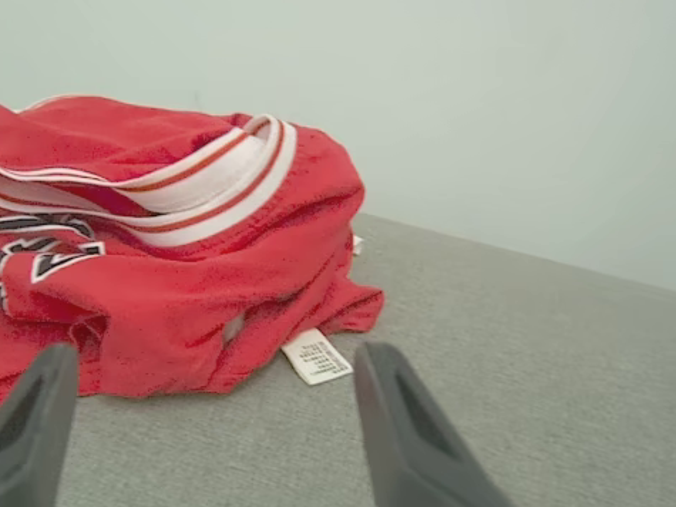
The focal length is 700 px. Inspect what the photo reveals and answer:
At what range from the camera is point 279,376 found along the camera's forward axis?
32.1 cm

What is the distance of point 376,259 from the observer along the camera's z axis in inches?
18.29

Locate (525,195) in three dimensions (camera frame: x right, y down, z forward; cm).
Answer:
(17.7, -5.2, 72.2)

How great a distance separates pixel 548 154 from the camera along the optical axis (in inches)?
27.83

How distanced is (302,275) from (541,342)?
14.5cm

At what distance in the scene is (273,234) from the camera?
1.085 feet

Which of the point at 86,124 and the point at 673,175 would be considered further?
the point at 673,175

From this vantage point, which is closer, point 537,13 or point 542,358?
point 542,358

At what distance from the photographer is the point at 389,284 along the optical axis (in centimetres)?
43.2

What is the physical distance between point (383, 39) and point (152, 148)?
41.0 centimetres

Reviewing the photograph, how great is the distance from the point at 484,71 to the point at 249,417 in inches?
19.51

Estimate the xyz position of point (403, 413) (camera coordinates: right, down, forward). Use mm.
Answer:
(9, 22, 95)

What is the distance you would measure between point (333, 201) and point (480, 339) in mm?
108

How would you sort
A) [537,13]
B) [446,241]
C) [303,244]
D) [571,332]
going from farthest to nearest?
1. [537,13]
2. [446,241]
3. [571,332]
4. [303,244]

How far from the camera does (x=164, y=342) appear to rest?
276 millimetres

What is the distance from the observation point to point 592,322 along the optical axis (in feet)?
1.416

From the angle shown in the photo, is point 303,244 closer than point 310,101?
Yes

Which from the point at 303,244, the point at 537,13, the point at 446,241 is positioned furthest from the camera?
the point at 537,13

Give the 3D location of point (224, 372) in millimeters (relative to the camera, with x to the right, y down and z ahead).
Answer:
(-49, 51, 296)

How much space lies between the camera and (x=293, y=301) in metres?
0.331

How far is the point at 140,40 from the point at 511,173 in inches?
15.78

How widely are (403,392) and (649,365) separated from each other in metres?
0.333

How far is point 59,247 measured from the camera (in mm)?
318
